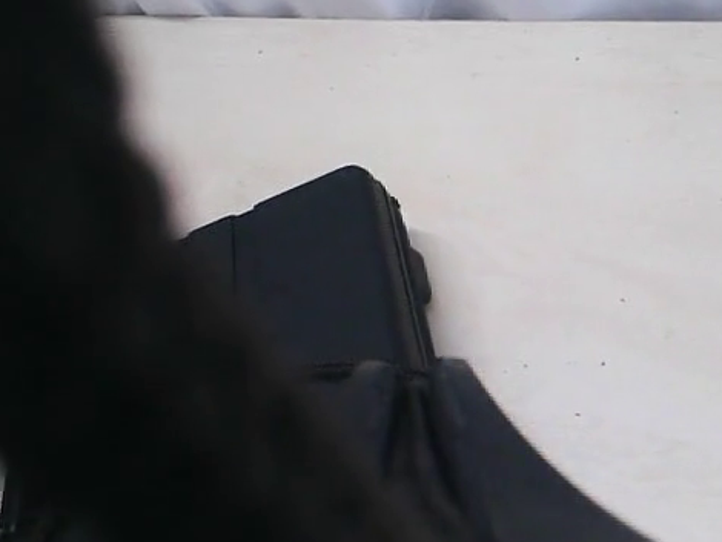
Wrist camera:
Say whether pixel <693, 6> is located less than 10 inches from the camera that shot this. nope
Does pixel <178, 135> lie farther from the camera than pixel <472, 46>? yep
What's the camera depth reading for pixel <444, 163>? 16.9 inches
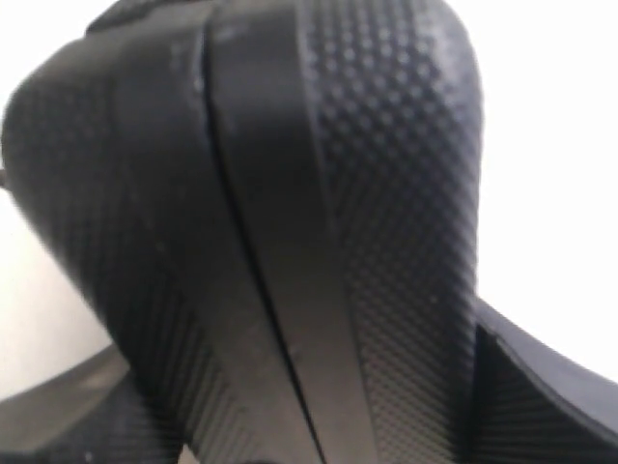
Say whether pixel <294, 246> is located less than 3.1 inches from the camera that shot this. yep
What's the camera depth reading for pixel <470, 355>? 3.3 inches
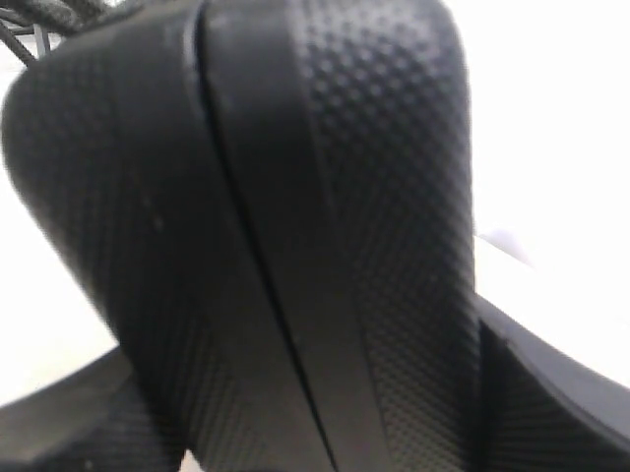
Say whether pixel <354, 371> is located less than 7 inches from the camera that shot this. yep
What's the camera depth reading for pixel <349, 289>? 2.6 inches
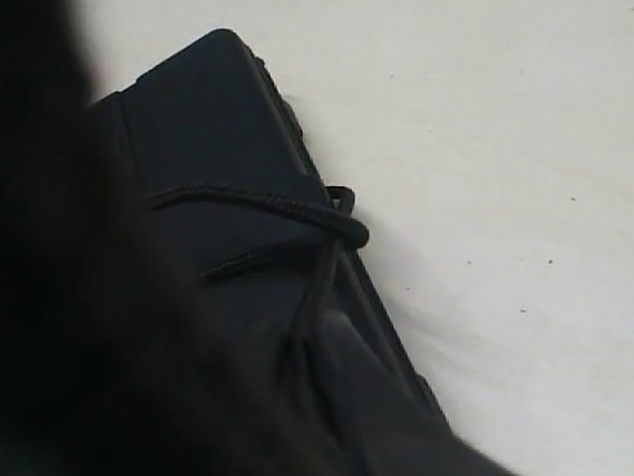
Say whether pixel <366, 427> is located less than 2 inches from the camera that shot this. nope
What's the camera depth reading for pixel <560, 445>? 9.8 inches
